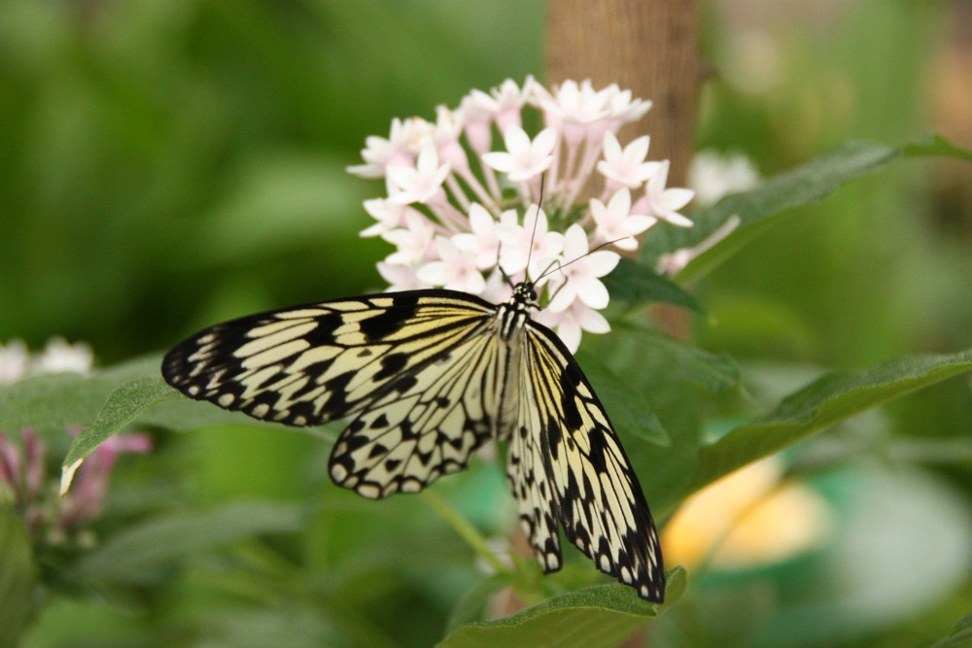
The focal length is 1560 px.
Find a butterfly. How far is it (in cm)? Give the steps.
Position in the image: (438, 409)
Opposite edges: (209, 327), (641, 491)
Apparent size = √((641 - 209)² + (491 - 327)²) = 462 px
Physical size ≈ 9.1 cm
Depth = focal length · physical size / apparent size = 1560 · 9.1 / 462 = 30.7 cm
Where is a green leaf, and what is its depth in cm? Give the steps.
Position in the image: (768, 204)
Opposite edges: (649, 253), (894, 148)
Apparent size = √((894 - 649)² + (253 - 148)²) = 267 px
Physical size ≈ 5.9 cm
Depth = focal length · physical size / apparent size = 1560 · 5.9 / 267 = 34.5 cm
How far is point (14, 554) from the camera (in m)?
0.351
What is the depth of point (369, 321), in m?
0.306
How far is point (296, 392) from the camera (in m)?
0.304
